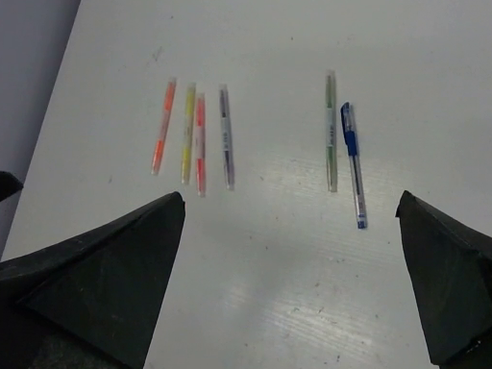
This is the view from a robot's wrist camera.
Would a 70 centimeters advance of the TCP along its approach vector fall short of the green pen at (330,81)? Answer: no
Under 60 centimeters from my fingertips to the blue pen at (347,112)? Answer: yes
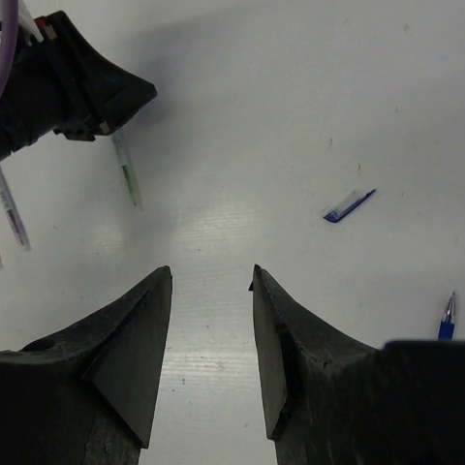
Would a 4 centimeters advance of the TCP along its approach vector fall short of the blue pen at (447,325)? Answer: yes
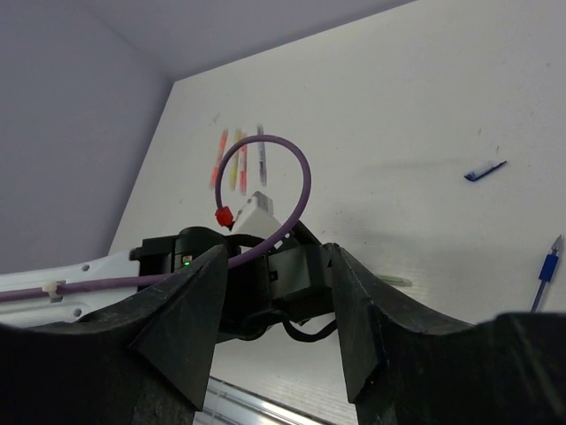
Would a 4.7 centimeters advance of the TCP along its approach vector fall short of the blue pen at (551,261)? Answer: yes
